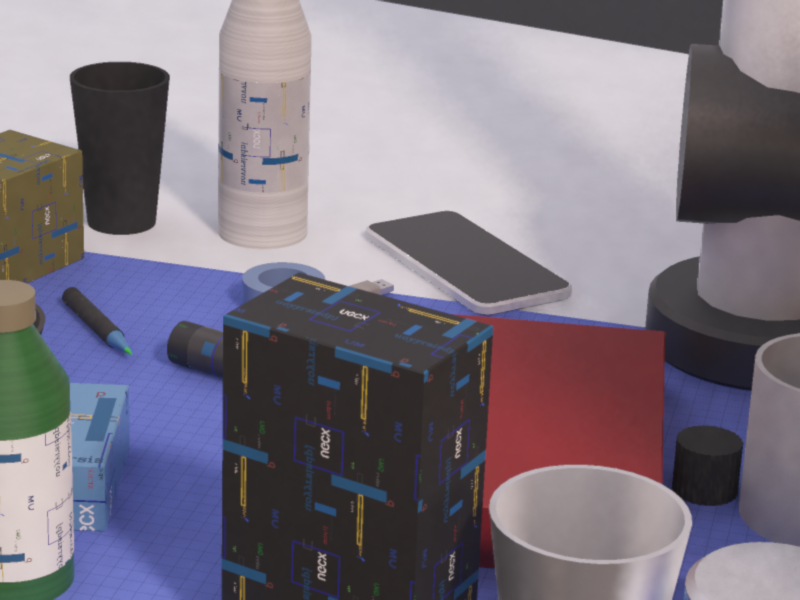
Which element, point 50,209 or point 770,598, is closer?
point 770,598

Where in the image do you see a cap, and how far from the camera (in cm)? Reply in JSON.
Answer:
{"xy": [707, 465], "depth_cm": 114.6}

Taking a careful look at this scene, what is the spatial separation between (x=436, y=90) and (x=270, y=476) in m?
0.850

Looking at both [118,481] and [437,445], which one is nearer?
[437,445]

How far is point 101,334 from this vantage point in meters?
1.307

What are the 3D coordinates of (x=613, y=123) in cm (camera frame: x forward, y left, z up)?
(172.0, -16.6, 13.8)

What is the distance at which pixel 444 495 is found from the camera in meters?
0.953

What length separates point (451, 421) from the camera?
94.1 centimetres

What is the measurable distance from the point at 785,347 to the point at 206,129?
0.648 metres

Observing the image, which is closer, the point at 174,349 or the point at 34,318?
the point at 34,318

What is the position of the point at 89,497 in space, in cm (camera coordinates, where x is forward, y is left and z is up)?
(109.9, 15.5, -9.8)

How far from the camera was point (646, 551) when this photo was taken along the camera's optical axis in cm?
98.4

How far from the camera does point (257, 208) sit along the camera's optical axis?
1.445m

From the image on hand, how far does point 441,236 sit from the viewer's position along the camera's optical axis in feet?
4.811

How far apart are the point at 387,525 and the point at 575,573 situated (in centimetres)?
8.5

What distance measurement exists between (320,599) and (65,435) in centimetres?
14.6

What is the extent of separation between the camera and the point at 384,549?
95.1 centimetres

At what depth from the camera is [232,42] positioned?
1408mm

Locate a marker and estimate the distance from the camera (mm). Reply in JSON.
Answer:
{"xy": [95, 319], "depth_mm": 1318}
